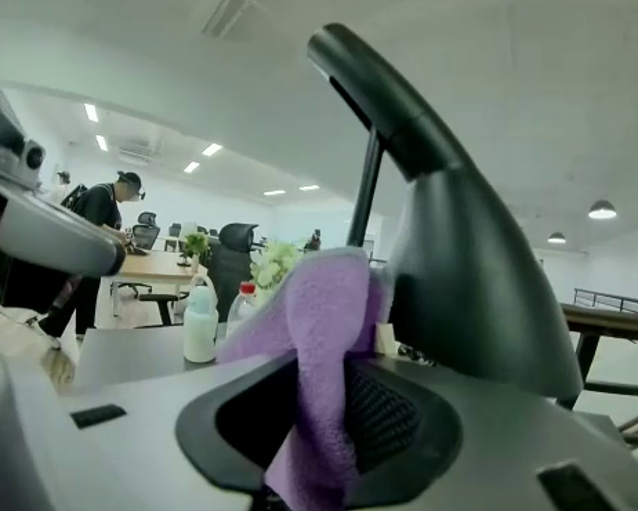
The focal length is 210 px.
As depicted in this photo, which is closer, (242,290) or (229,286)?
(242,290)

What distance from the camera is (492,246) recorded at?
76 mm

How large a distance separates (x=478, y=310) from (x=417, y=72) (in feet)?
10.721

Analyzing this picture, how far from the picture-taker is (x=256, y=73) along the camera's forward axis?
2.060 m

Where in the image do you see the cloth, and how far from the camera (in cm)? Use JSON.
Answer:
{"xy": [318, 359], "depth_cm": 9.6}

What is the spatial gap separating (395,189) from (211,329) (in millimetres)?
4966

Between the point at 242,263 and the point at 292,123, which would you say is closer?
the point at 242,263

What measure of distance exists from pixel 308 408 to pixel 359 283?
0.236 ft

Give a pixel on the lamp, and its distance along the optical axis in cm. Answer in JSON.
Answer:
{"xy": [467, 258], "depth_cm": 8.0}

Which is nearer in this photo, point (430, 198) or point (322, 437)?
point (322, 437)

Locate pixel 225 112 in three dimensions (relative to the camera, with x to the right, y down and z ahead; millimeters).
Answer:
(-1147, -1733, 2098)

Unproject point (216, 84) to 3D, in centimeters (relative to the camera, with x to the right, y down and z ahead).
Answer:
(-122.5, -199.5, 186.7)

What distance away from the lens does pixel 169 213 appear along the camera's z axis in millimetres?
5487

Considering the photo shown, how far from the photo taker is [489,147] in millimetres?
2795

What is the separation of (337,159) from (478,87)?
245.8 cm

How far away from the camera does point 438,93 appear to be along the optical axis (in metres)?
2.177

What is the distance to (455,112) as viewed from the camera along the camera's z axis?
7.875ft

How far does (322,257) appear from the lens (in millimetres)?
103

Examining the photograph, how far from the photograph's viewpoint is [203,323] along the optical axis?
444 mm
